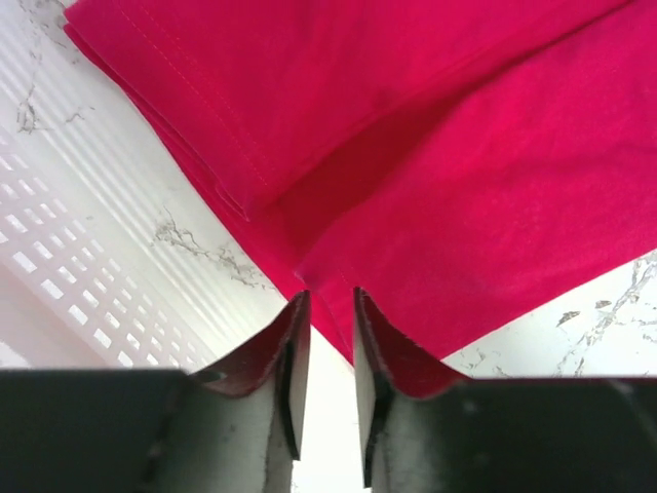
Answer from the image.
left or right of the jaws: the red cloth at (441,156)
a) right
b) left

a

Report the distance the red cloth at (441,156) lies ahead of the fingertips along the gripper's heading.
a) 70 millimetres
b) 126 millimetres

a

